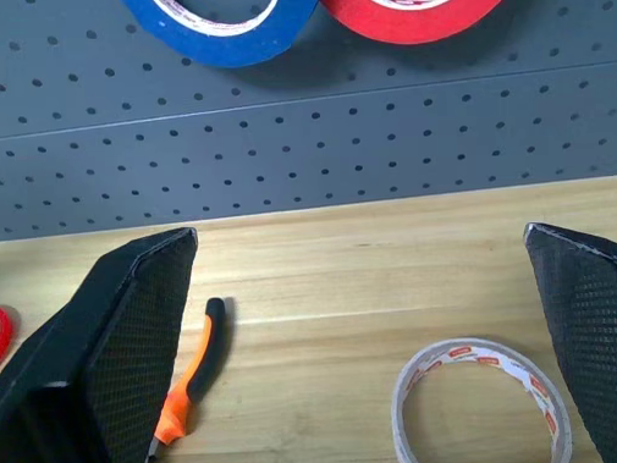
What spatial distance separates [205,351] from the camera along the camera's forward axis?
0.303 metres

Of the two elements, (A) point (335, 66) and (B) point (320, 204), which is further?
(B) point (320, 204)

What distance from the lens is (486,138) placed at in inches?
13.55

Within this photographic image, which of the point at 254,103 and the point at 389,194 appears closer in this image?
the point at 254,103

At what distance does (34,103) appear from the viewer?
0.324 meters

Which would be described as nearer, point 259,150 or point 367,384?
point 367,384

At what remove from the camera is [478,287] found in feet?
1.056

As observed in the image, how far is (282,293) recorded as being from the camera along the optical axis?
0.344 m

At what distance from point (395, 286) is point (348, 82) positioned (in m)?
0.141

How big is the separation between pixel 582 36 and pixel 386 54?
12.0 centimetres

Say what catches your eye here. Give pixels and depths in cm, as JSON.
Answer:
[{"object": "tape", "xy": [480, 420], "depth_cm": 26.7}]

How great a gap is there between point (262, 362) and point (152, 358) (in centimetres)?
24.1

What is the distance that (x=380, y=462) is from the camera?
261 millimetres

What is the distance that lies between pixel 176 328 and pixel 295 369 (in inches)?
8.84

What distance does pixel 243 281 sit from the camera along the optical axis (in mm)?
356

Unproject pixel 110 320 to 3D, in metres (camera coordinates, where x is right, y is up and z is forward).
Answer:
(-0.027, -0.012, 0.066)

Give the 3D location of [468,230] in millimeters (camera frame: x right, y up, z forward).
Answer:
(119, 1, 356)

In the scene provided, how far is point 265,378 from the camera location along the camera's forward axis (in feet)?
0.993
